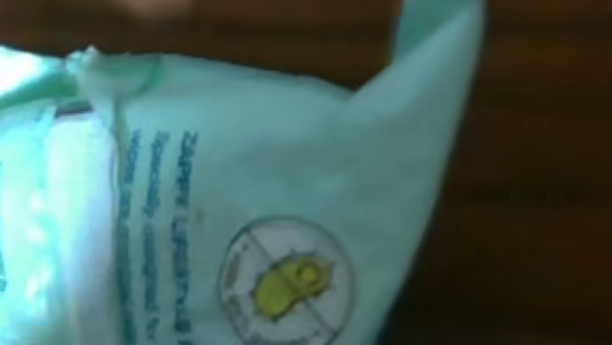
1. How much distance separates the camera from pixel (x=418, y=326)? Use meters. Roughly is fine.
0.10
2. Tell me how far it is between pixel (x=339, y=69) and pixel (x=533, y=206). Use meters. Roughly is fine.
0.03
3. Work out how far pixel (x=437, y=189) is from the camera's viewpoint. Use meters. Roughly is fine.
0.10
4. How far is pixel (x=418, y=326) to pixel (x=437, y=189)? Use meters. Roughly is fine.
0.02
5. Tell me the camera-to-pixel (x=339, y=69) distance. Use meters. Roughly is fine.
0.10
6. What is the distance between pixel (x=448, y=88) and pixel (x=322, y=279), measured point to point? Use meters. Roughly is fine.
0.03
